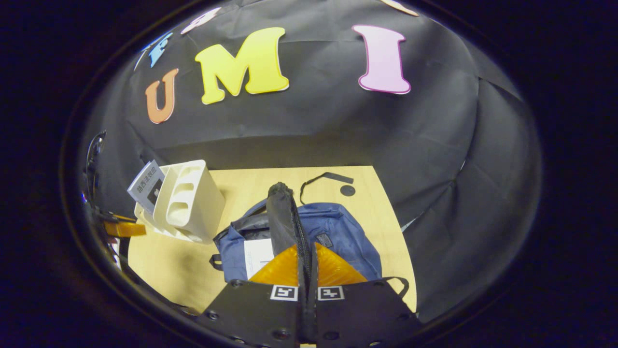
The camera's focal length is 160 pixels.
Relative to the camera, the schoolbag at (x=338, y=237) sits at a depth of 0.396 metres.
The estimated distance from the schoolbag at (x=338, y=237) to the point at (x=199, y=86) is 0.780 metres.
Of the point at (x=192, y=104) and the bookshelf at (x=190, y=203), the one in front from the camera's view is the bookshelf at (x=190, y=203).
Relative to the camera, the black strap at (x=340, y=178) sits at a depth of 0.614 metres.
The point at (x=410, y=230) and the bookshelf at (x=190, y=203) are 1.017 metres apart.
Along the camera's viewing axis, the point at (x=360, y=79) is 0.357 metres out.
Looking through the camera, the point at (x=325, y=114) is about 0.470 metres away.
